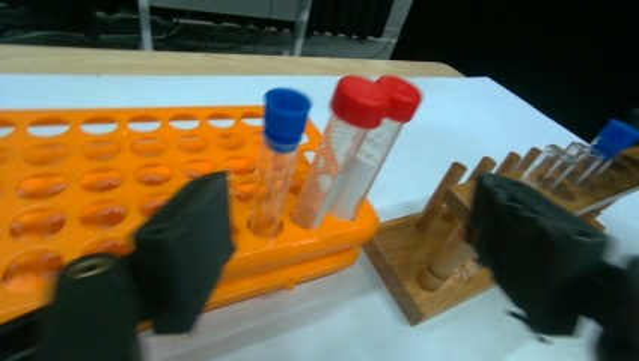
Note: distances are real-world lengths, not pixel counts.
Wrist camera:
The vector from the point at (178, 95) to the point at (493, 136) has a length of 38 centimeters.
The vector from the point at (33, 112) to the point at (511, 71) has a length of 125 centimeters.
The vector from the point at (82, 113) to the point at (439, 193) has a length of 22 centimeters.
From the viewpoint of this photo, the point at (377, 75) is 52 centimeters away.
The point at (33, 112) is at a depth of 17 centimeters.
